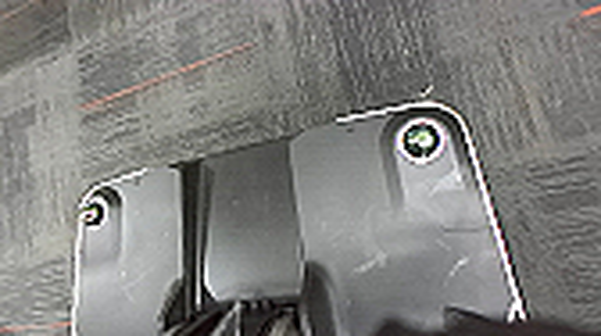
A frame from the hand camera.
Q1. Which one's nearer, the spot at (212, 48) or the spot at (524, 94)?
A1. The spot at (524, 94).

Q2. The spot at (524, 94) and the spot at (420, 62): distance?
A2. Roughly 201 millimetres.

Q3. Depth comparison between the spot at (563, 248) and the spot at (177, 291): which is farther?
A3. The spot at (563, 248).

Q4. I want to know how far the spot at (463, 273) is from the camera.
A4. Roughly 359 millimetres.

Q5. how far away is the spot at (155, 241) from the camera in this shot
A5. Roughly 500 millimetres.

